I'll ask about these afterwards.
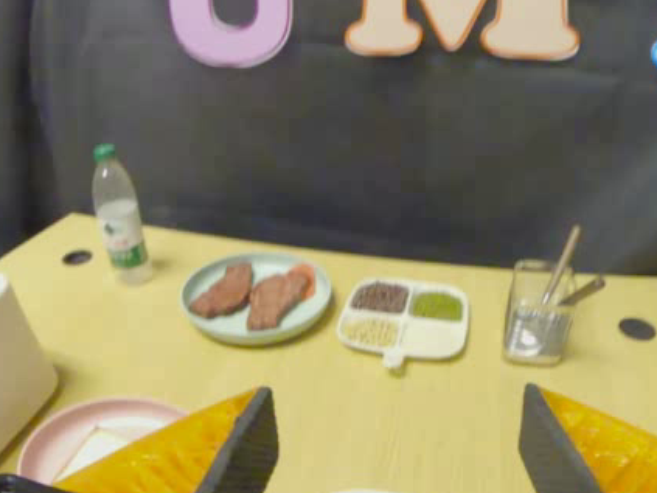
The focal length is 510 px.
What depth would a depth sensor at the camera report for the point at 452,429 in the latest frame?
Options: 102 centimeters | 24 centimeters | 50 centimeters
50 centimeters
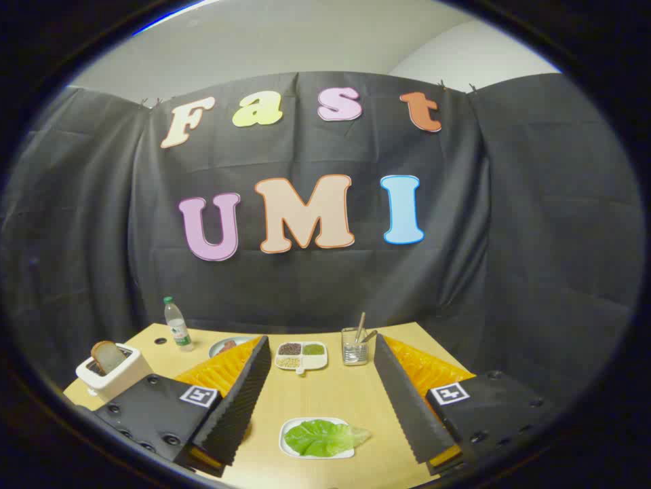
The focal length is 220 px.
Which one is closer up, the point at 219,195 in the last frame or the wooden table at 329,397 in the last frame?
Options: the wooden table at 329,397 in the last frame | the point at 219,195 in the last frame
the wooden table at 329,397 in the last frame
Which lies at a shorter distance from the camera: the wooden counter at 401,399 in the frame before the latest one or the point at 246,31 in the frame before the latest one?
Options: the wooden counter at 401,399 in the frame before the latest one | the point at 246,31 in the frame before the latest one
the wooden counter at 401,399 in the frame before the latest one
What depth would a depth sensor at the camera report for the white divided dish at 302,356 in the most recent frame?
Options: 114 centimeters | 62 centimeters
62 centimeters
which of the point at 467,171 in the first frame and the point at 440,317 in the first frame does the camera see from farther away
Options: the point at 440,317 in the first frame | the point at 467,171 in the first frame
the point at 467,171 in the first frame
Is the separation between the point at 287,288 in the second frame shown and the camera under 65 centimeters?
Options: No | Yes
No
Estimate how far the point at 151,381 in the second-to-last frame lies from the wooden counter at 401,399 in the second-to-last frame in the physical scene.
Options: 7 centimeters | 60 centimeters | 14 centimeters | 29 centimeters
29 centimeters
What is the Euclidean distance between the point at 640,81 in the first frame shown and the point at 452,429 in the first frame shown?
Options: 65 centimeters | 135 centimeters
65 centimeters
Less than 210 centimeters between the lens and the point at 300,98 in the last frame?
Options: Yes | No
Yes
